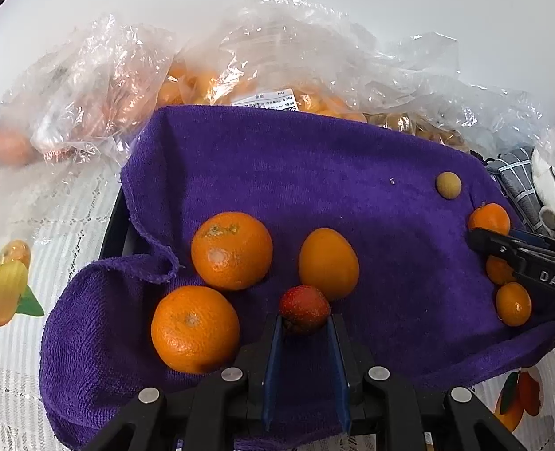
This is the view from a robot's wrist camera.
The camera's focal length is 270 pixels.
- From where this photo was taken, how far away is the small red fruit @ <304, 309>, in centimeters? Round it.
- 12 centimeters
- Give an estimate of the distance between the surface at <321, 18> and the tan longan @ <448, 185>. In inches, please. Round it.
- 8 inches
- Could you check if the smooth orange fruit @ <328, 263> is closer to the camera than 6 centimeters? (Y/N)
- N
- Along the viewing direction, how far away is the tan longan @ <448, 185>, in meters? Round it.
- 0.22 meters
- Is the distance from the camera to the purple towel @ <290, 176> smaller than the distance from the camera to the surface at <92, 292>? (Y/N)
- N
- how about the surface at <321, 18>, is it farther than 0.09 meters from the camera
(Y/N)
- Y
